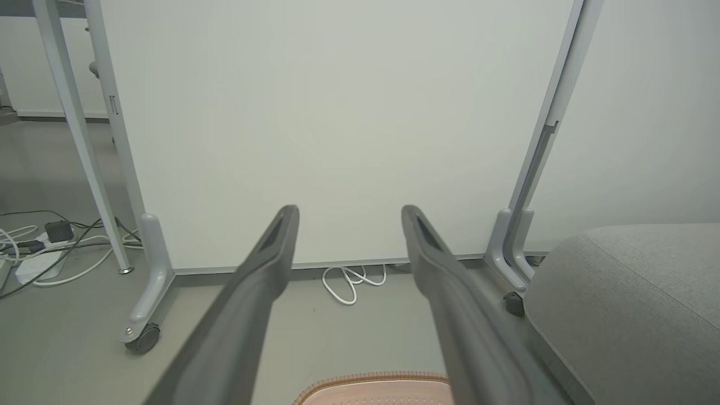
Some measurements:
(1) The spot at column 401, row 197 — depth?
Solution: 29.0 in.
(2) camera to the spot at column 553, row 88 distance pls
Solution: 26.7 in.
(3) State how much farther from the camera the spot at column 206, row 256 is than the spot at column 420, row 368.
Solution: 4.5 in.
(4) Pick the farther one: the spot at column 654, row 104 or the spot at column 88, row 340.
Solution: The spot at column 654, row 104.
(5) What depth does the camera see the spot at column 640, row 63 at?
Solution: 26.7 in.
